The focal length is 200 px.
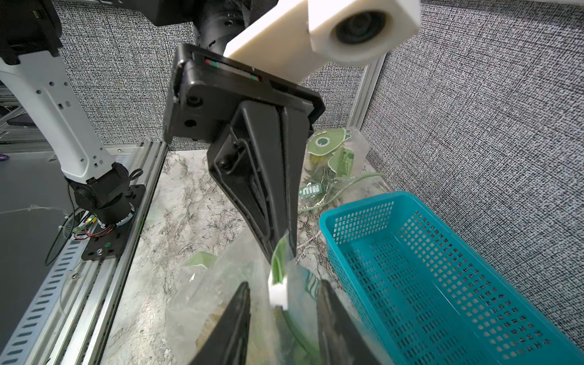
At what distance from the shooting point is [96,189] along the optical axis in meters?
0.390

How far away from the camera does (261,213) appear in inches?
4.84

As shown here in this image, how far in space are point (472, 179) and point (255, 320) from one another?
1.959 feet

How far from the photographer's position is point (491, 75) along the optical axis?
428mm

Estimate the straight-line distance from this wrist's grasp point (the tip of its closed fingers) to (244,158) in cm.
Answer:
7.4

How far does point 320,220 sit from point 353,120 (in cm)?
57.9

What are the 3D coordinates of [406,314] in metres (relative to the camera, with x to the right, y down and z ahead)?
(0.242, 0.252, 0.403)

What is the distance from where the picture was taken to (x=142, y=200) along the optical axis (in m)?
0.540

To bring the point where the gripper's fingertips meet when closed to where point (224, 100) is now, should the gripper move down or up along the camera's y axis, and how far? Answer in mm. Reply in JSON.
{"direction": "up", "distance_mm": 88}

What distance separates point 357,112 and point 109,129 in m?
0.906

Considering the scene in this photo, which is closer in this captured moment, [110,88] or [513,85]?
[513,85]

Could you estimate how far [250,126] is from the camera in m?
0.108

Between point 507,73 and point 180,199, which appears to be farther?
point 180,199

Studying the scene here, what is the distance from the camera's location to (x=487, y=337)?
0.369 meters

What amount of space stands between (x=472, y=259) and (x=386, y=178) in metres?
0.379

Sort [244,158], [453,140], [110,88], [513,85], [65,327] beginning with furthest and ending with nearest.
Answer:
[110,88]
[453,140]
[513,85]
[65,327]
[244,158]

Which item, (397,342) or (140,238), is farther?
(140,238)

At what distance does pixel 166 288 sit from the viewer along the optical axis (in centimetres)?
40.0

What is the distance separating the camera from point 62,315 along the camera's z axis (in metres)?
0.353

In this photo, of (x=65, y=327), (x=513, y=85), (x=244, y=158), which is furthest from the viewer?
(x=513, y=85)

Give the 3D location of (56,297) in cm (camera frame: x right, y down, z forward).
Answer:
(-41.6, 20.5, 37.1)

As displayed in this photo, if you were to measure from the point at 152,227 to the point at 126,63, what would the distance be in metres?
0.448

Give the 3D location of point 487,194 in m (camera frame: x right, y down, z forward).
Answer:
(0.449, 0.036, 0.450)

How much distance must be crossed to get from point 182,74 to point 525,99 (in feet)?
1.907

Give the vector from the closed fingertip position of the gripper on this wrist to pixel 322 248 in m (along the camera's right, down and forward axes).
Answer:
(0.090, 0.111, 0.399)

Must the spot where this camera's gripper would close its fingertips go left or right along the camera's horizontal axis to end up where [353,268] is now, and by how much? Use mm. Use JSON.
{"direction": "right", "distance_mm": 156}

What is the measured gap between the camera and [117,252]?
0.433m
